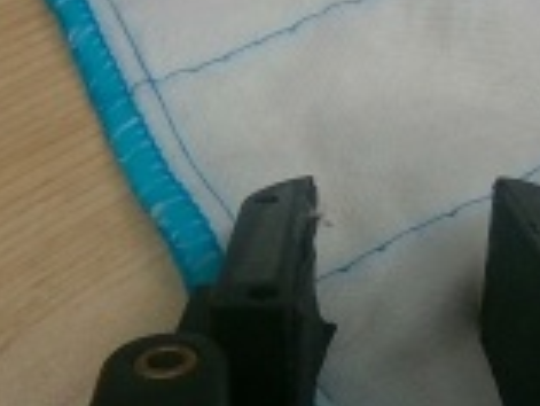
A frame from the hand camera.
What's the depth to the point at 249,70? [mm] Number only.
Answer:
137
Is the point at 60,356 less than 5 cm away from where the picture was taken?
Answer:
No
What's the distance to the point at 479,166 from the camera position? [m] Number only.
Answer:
0.122
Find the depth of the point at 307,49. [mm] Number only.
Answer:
138
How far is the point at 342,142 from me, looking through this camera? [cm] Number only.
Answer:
12.7
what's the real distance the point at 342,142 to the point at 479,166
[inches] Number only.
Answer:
0.9
